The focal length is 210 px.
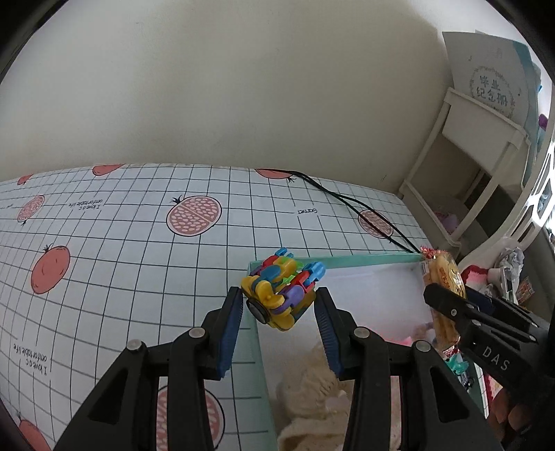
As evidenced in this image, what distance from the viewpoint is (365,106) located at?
33.2cm

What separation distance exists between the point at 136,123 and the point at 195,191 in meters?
0.224

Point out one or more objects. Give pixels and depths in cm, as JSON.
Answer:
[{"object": "multicoloured plastic block toy", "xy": [283, 288], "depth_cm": 10.5}, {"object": "cream fluffy cloth", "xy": [312, 382], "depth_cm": 10.8}, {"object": "packet", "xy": [442, 277], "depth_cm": 13.7}, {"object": "teal-rimmed white tray", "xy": [364, 259], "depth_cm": 21.1}, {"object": "pomegranate-print tablecloth", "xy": [139, 243], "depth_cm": 19.2}]

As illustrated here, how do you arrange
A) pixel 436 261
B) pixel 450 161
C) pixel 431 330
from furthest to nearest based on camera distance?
pixel 450 161 → pixel 431 330 → pixel 436 261

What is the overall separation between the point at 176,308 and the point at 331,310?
0.132 meters

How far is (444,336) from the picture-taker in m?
0.122

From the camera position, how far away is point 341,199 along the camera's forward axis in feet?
1.018

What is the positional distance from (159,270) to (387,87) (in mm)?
477

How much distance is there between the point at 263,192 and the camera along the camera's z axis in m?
0.292

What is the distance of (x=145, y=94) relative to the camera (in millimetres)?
261

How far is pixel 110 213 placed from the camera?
0.207 m

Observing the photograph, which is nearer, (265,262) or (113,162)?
(265,262)

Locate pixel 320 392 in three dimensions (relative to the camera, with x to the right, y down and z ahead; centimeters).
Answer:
(2.7, 9.6, 10.5)

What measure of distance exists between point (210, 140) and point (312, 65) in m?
0.232

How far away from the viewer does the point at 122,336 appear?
128mm

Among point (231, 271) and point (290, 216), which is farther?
point (290, 216)

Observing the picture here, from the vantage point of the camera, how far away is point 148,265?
179 millimetres

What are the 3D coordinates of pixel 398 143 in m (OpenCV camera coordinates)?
(0.277, -0.217, 0.391)
